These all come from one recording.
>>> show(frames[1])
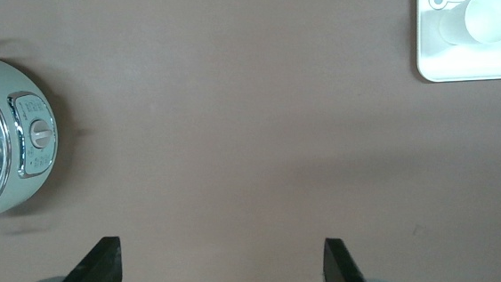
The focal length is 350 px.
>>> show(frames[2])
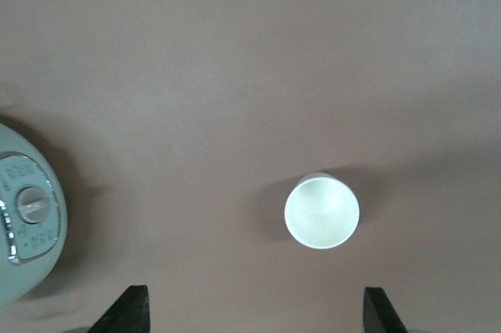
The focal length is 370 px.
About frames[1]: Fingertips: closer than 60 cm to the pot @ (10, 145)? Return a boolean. True
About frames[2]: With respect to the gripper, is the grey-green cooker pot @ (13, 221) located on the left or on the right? The grey-green cooker pot @ (13, 221)? left.
